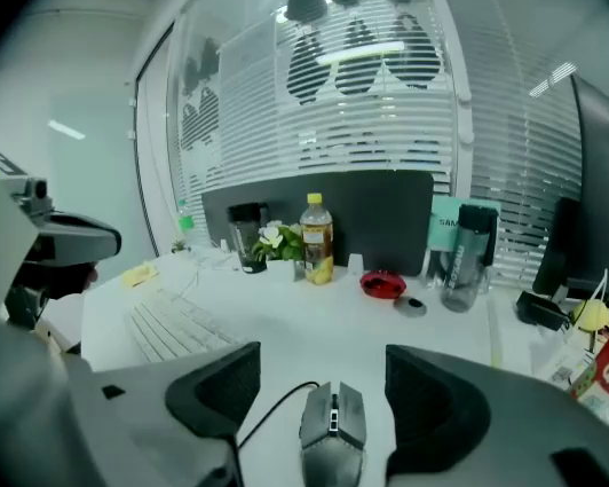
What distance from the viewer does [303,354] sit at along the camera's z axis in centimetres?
22.5

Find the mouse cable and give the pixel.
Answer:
(270, 410)

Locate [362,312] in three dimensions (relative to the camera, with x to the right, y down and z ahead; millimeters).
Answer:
(105, 127, 291)

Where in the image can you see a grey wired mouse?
(332,441)

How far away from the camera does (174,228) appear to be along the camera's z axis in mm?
956

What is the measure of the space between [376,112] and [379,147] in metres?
0.09

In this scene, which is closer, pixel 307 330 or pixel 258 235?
pixel 307 330

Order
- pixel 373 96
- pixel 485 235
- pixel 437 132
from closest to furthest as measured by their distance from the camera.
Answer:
1. pixel 485 235
2. pixel 437 132
3. pixel 373 96

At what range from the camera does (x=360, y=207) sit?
36.8 centimetres

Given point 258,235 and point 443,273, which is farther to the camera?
point 258,235

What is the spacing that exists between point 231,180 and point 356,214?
0.51m

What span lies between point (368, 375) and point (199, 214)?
0.92 metres

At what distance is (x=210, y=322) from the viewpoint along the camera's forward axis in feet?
0.99

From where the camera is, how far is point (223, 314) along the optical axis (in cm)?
32.7

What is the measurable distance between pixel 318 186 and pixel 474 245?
339 millimetres

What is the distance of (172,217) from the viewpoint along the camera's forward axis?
0.91 metres

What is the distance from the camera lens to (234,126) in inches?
23.03

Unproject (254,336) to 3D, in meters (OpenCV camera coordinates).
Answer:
(-0.088, 0.156, 0.269)

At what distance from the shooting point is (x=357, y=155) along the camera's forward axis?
39.7cm
